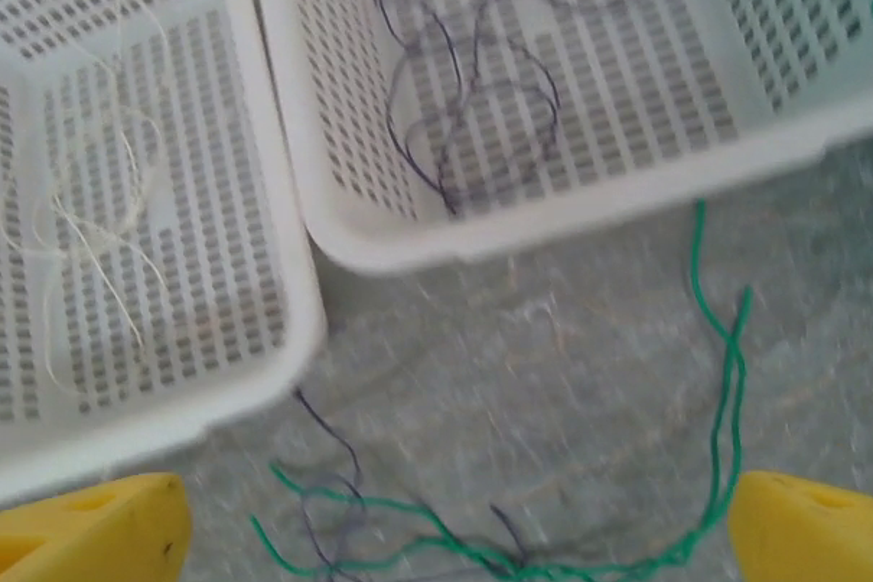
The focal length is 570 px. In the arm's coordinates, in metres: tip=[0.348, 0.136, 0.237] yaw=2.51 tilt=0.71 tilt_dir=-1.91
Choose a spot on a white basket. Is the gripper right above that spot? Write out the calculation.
White basket: at (769, 58)
Going straight down, the gripper lands at: (553, 439)
Gap right in the image: about 0.120 m
Gap up in the image: about 0.193 m
Image right, in the arm's axes = (cos(yaw), sin(yaw)) = (cos(2.51), sin(2.51)) = (-0.807, 0.590)
Image up, in the arm's axes = (-sin(yaw), cos(yaw)) = (-0.590, -0.807)
Move = gap right * image right + gap up * image up = 0.120 * (-0.807, 0.590) + 0.193 * (-0.590, -0.807) = (-0.211, -0.085) m
Goal = tip + move = (0.348, 0.136) + (-0.211, -0.085) = (0.137, 0.051) m
Length of the move = sqrt((-0.211)^2 + (-0.085)^2) = 0.227 m
Lined up (within 0.02 m)? 0.227 >= 0.02, so no
